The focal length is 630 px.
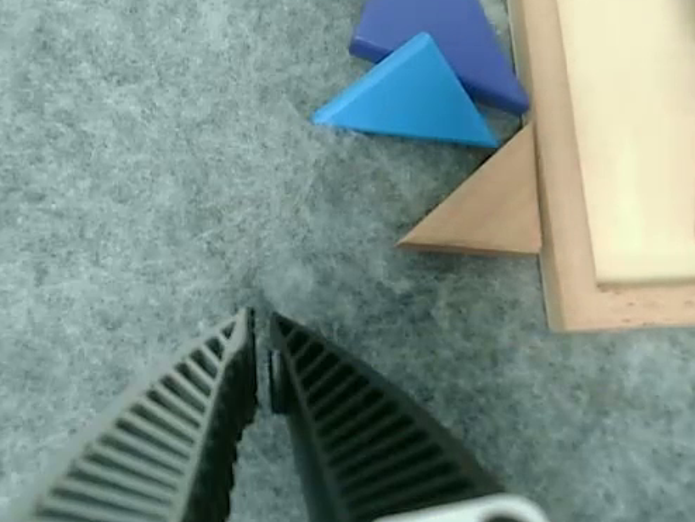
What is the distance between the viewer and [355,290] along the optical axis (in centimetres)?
14.9

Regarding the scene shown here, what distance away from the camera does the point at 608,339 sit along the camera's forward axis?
0.506 ft

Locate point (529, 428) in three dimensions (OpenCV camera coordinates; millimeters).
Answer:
(42, 38, 147)

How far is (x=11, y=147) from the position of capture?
0.478ft

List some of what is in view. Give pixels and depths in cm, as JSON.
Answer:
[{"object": "tan triangle", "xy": [488, 210], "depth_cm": 15.5}]

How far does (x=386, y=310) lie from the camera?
15.0 cm

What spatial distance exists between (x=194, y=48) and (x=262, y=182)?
0.038 m

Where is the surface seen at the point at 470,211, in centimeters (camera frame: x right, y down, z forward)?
(3.0, -1.2, 15.4)

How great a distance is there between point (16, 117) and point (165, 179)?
3.8 cm

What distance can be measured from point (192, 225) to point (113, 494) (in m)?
0.075

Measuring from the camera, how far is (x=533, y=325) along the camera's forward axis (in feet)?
0.501

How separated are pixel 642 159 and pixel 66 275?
0.462 feet

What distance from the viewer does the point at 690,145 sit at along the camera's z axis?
0.163 metres

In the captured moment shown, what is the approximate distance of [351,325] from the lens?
14.8 centimetres

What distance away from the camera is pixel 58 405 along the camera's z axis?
13.6 centimetres
